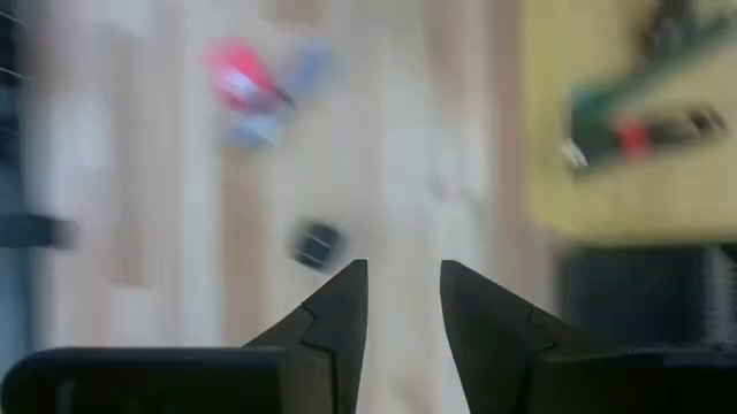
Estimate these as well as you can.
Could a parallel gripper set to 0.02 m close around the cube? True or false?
false

